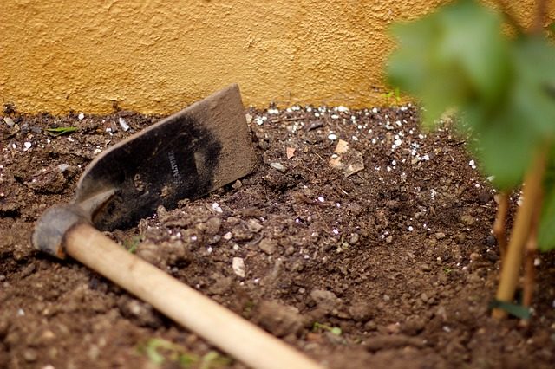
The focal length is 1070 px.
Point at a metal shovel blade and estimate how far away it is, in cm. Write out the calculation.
Location: (169, 163)
Edge pixels: (82, 208), (245, 121)
Size in pixels = sqrt((245 - 82)**2 + (208 - 121)**2) = 185 px
True size ~ 21.9 cm
Distance = focal length * true size / size in pixels = 1070 * 21.9 / 185 = 126.7 cm
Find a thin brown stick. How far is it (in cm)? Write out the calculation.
Location: (521, 233)
Edge pixels: (499, 318), (545, 145)
Size in pixels = sqrt((545 - 499)**2 + (318 - 145)**2) = 179 px
True size ~ 17.4 cm
Distance = focal length * true size / size in pixels = 1070 * 17.4 / 179 = 104.0 cm
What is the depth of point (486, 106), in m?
0.93
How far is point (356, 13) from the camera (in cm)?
134.1
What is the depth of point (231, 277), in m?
1.20
